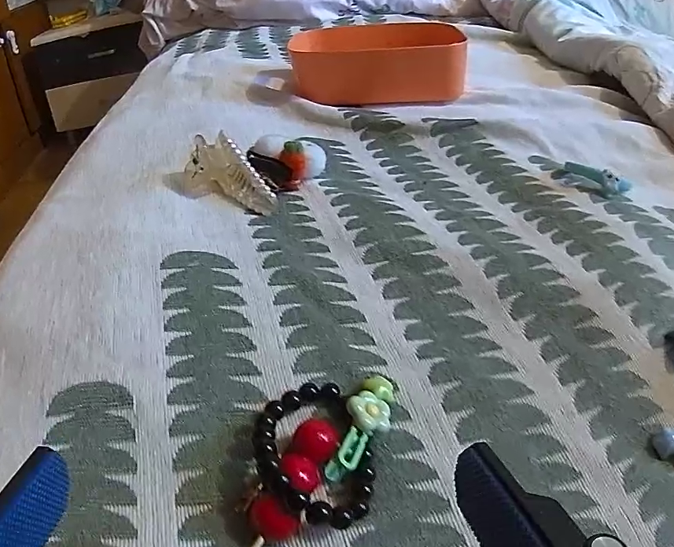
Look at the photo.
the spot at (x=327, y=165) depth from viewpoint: 40 centimetres
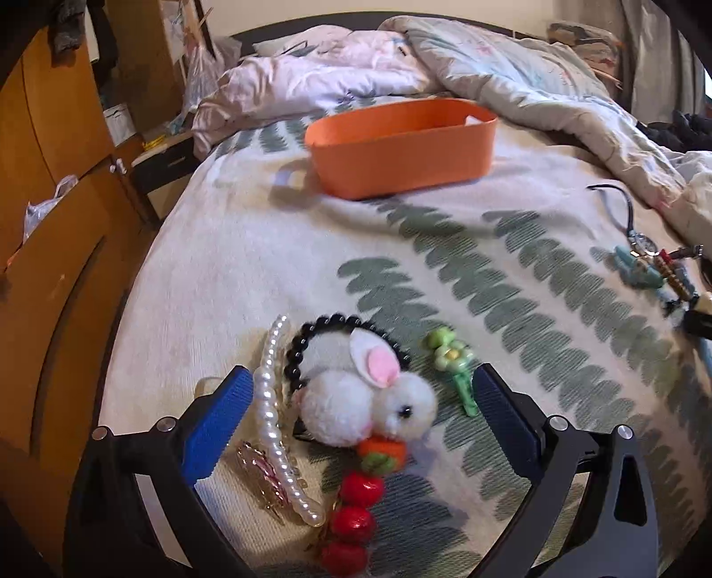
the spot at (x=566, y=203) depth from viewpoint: 20 centimetres
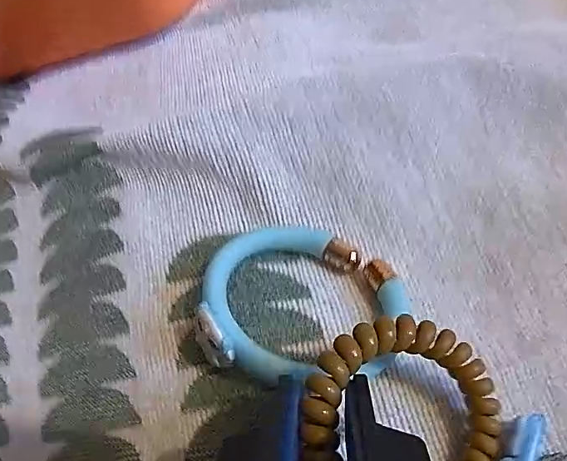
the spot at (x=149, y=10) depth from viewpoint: 24 centimetres
